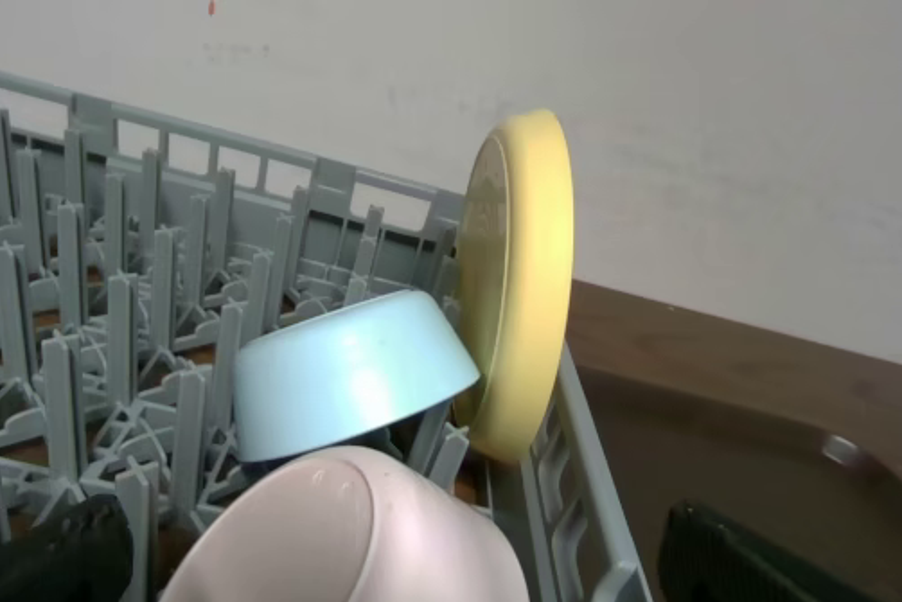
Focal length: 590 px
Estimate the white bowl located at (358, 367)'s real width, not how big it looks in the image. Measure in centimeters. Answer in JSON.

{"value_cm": 4.9}

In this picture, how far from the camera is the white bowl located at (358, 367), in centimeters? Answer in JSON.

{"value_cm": 23.1}

